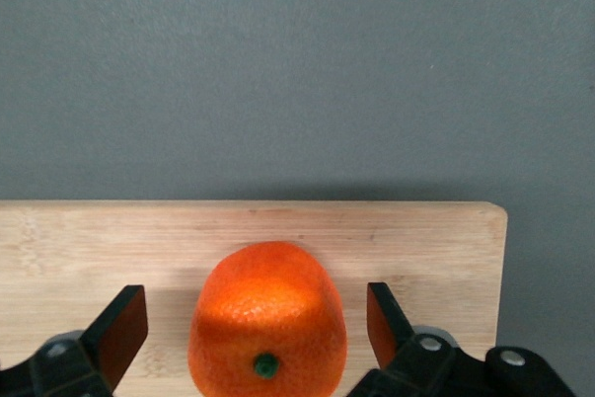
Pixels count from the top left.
Does the hand's line of travel pass the cutting board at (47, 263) at a distance of 50mm or less? Answer yes or no.
no

Along the direction of approach, how far does the cutting board lie ahead of the tips? (Unit: mm)
approximately 29mm

Are the gripper fingertips closer than 57mm to the orange? Answer yes or no.
yes

